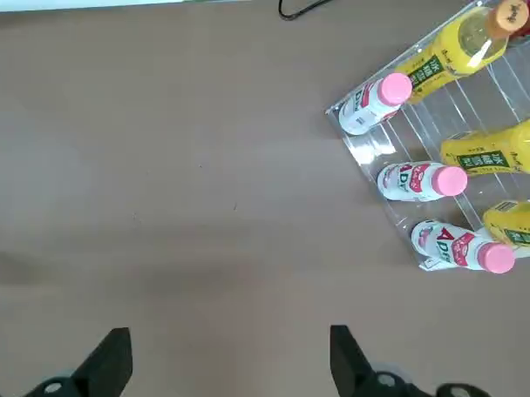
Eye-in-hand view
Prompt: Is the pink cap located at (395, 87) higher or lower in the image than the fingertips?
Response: higher

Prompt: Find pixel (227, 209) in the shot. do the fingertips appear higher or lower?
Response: lower

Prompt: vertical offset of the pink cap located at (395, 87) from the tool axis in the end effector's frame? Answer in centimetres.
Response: up by 17.6

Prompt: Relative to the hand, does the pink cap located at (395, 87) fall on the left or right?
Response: right

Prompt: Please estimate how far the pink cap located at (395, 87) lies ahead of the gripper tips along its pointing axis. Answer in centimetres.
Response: 28.4

